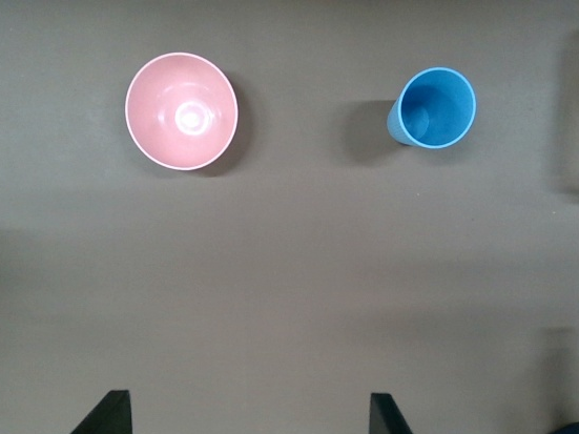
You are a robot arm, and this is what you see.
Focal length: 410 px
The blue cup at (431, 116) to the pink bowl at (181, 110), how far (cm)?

Straight line: 32.1 cm.

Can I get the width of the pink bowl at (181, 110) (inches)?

Roughly 5.3 in.

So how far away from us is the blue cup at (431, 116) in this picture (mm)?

The depth is 518 mm.

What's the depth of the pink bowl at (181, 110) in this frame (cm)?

52.3 cm from the camera.

